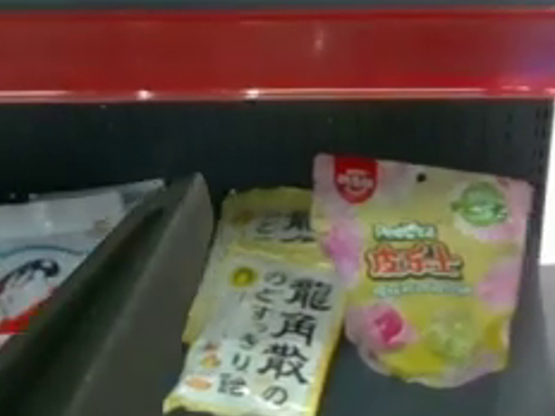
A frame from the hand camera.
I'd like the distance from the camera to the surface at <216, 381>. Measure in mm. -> Its depth is about 697 mm.
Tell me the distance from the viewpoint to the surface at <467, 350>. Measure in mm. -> I'd estimate 641 mm.
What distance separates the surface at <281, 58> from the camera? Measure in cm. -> It's about 36.9 cm away.
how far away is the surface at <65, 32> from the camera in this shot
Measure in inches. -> Its depth is about 15.1 in.
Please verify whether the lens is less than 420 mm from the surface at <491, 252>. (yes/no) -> No
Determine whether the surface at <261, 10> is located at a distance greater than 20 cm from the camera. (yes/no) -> Yes
